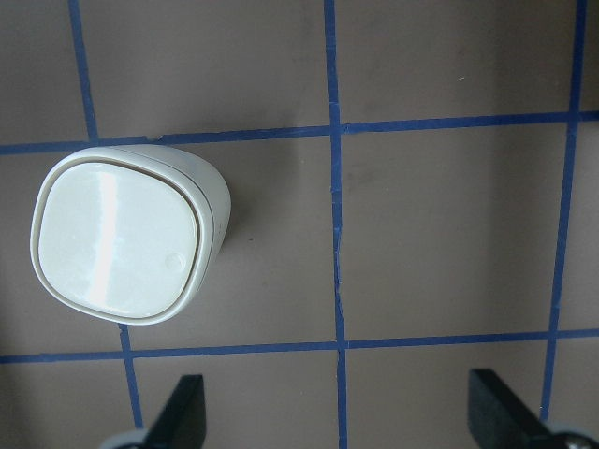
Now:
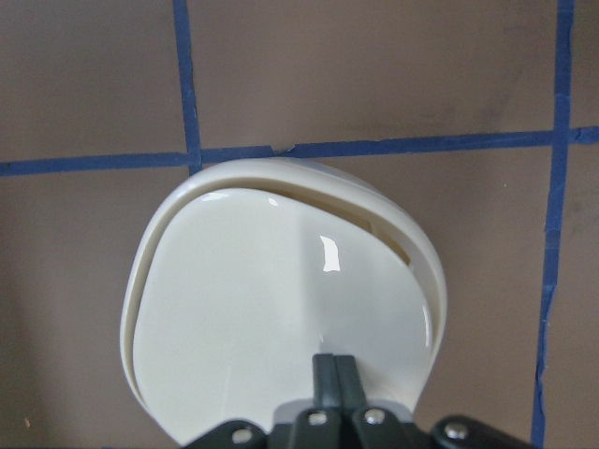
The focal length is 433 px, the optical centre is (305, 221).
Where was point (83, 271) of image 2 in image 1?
[21, 225]
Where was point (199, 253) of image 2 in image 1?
[70, 197]
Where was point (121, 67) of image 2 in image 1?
[40, 83]
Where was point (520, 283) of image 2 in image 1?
[319, 227]
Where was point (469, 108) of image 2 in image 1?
[275, 111]
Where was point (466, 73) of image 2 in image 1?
[271, 88]
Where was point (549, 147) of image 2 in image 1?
[329, 136]
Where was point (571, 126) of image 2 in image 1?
[341, 123]
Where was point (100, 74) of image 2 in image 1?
[26, 87]
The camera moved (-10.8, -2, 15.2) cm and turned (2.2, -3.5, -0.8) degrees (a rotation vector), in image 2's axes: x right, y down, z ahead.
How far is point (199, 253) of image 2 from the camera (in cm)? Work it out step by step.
In image 1: (70, 197)
Lens distortion: small
With the camera's turn undone = (70, 197) rotated by (-2.2, 3.5, 0.8) degrees = (104, 211)
Shift in x = 104 - 199 = -95 px
Pixels from centre = 104 - 305 = -201 px
Depth = (focal length × move right - pixels from centre × move ahead) / shift = (433 × (-10.8) - (-201) × 15.2) / (-95) = (-4676.4 - (-3055.2)) / (-95) = -1621.2 / (-95) = 17.1 cm
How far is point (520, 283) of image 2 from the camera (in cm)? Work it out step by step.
In image 1: (319, 227)
Lens distortion: small
With the camera's turn undone = (319, 227) rotated by (-2.2, 3.5, 0.8) degrees = (345, 244)
Shift in x = 345 - 520 = -175 px
Pixels from centre = 345 - 305 = 40 px
Depth = (focal length × move right - pixels from centre × move ahead) / shift = (433 × (-10.8) - 40 × 15.2) / (-175) = (-4676.4 - 608) / (-175) = -5284.4 / (-175) = 30.2 cm
